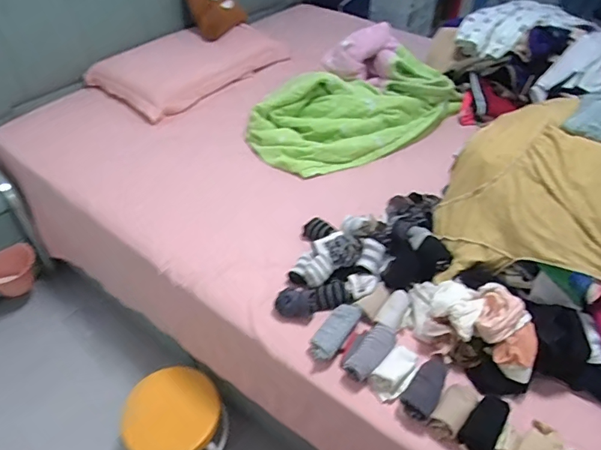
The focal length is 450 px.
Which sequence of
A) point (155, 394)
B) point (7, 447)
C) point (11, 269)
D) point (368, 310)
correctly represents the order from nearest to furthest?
point (368, 310), point (155, 394), point (7, 447), point (11, 269)

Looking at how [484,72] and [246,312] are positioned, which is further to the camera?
[484,72]

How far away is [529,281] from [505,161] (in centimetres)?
26.5

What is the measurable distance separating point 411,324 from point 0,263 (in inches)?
54.82

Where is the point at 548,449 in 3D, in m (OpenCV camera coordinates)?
(0.426, 0.385, 0.776)

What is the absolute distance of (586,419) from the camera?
0.86 meters

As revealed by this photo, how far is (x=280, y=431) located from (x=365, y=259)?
0.58m

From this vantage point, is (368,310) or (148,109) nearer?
(368,310)

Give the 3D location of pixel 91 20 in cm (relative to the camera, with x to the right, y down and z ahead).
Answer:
(-79.4, -77.5, 171.3)

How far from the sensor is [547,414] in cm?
87.7

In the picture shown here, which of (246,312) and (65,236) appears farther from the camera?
(65,236)

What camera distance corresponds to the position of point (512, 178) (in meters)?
0.95

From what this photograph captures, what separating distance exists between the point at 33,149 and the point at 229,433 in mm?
1068

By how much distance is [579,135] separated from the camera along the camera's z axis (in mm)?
936

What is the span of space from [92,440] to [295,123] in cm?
117.9

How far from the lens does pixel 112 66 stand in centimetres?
180.1

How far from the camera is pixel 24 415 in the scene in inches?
55.79

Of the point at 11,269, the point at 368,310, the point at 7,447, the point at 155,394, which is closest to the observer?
the point at 368,310

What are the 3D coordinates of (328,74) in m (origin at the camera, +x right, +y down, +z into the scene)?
(0.092, -0.499, 1.492)

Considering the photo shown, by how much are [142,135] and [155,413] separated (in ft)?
2.98

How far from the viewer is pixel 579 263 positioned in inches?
33.75

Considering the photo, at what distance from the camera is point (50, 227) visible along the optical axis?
5.136 feet

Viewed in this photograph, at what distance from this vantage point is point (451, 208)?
1.05 metres
